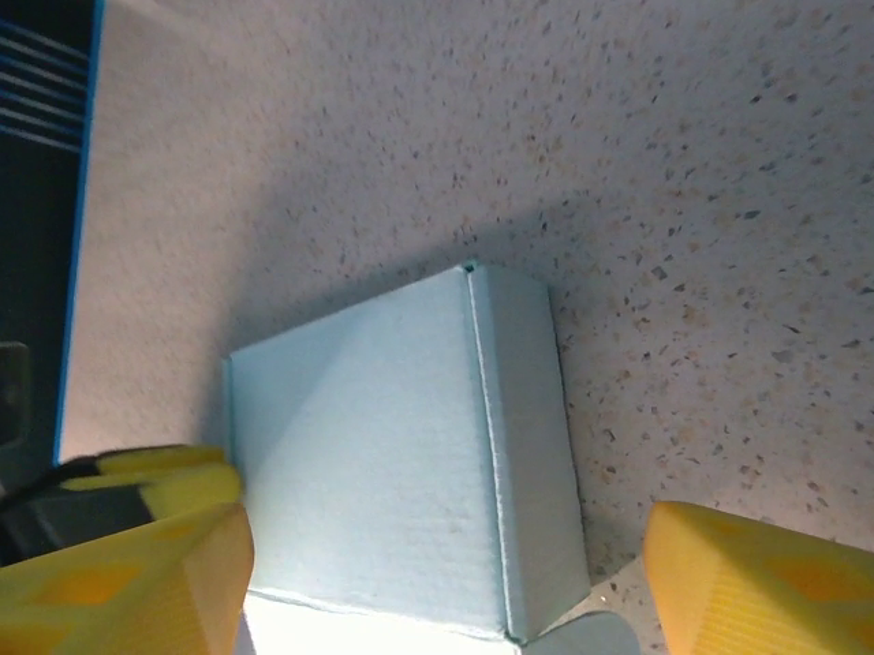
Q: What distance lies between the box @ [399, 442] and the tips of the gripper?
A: Around 7 cm.
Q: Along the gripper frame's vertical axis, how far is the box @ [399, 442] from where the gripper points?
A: 3 cm down.
